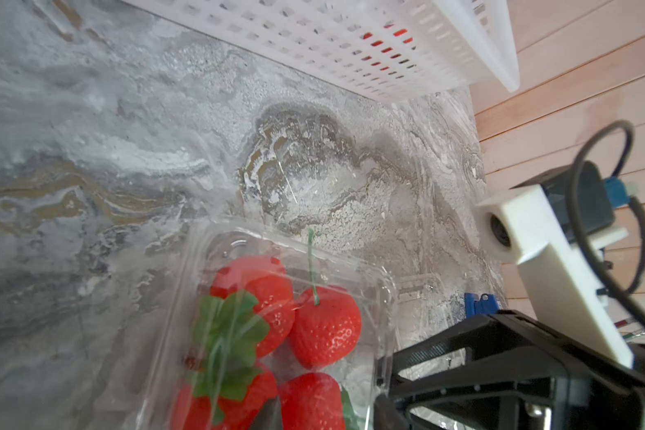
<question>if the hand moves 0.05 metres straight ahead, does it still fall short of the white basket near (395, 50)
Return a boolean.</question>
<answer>true</answer>
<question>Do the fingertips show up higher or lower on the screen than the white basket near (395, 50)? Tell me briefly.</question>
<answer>In the camera image, the fingertips appear lower than the white basket near (395, 50).</answer>
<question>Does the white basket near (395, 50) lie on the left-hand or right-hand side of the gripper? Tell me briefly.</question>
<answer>Looks like right.</answer>
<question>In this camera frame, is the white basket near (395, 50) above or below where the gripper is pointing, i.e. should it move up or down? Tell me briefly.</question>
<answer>Up, in its own frame.</answer>
